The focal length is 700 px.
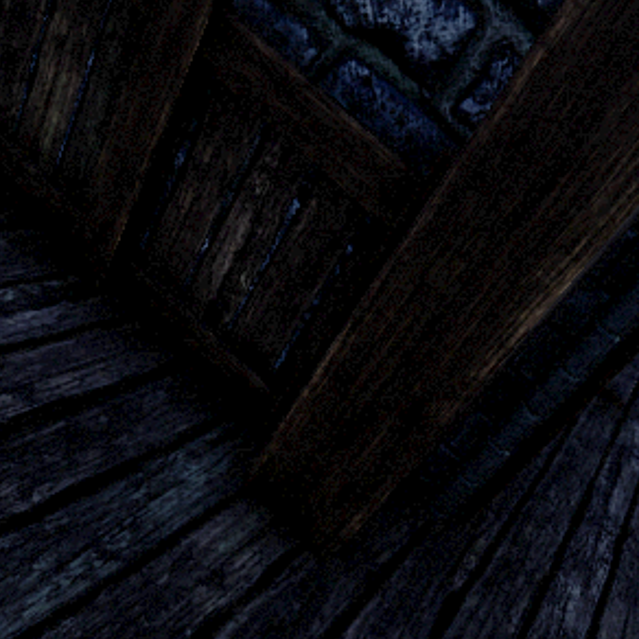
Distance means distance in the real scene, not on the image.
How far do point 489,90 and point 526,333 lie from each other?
0.63 m

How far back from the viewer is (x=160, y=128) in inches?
90.3

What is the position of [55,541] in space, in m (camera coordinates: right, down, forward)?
(-0.64, 0.56, 1.73)

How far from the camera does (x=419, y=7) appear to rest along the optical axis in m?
1.90

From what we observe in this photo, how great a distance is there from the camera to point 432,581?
2240mm

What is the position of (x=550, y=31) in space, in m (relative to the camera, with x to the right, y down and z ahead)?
(0.48, -0.57, 1.50)

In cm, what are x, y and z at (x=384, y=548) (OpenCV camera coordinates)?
(22, 78, 226)

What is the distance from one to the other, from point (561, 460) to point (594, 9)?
2.45m

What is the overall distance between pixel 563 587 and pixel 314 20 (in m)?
2.15

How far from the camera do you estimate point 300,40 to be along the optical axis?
6.84 feet

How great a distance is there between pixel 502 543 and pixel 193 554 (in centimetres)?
131

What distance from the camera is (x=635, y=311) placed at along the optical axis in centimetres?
190

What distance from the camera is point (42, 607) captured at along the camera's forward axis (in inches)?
62.0

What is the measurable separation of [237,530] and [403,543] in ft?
2.08

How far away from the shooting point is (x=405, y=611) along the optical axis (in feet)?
6.80

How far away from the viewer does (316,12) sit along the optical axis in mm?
2047

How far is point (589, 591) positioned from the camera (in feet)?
8.63
